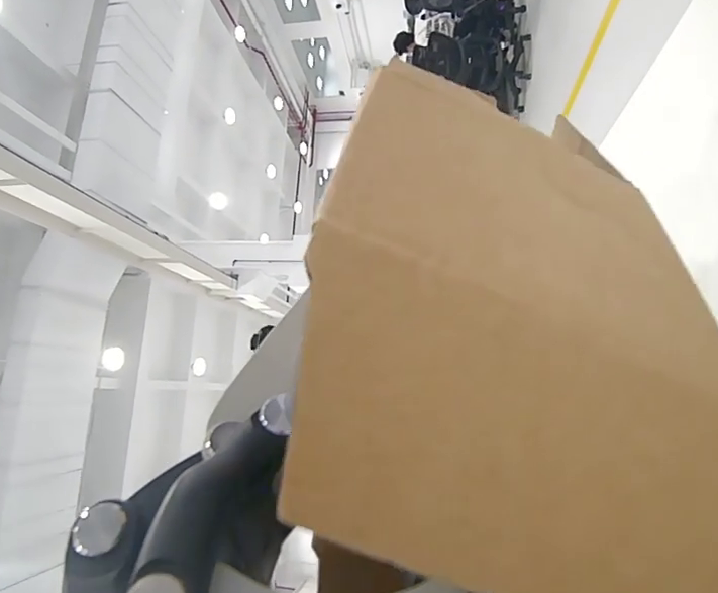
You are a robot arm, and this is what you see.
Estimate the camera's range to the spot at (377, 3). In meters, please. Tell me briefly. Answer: The camera sees the spot at (377, 3) at a depth of 6.247m.
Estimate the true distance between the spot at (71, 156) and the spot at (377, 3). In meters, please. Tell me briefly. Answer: The actual distance between the spot at (71, 156) and the spot at (377, 3) is close to 4.329m.
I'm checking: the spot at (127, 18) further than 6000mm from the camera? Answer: No.
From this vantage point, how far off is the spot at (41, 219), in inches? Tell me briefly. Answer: The distance between the lens and the spot at (41, 219) is 167.8in.
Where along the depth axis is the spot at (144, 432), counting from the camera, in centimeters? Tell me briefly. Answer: The depth of the spot at (144, 432) is 512.4cm.
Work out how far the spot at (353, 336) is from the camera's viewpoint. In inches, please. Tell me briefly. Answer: Along the camera's viewing axis, the spot at (353, 336) is 2.4in out.
